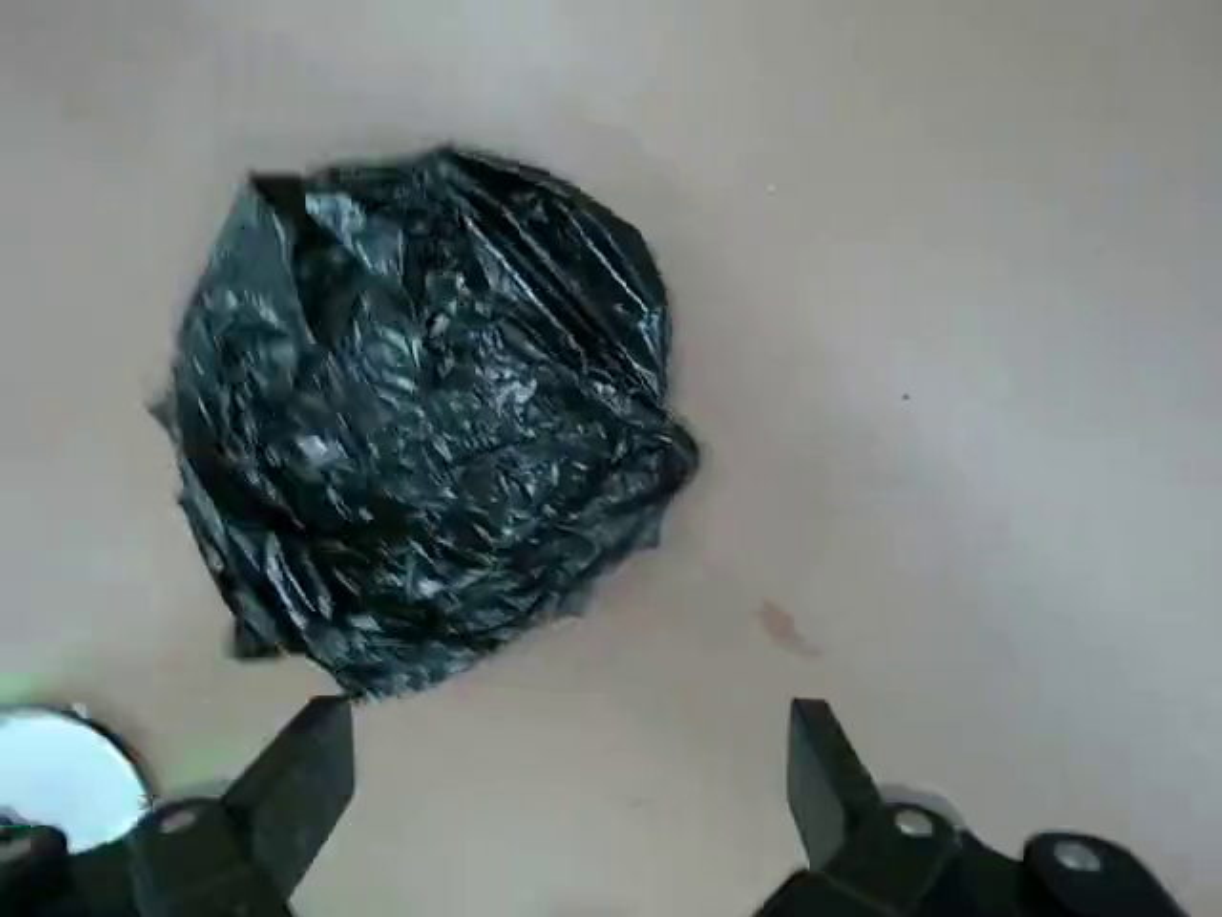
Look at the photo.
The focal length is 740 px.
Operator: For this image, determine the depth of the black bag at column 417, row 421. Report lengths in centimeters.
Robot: 50.5
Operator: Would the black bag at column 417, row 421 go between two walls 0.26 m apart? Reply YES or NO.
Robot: NO.
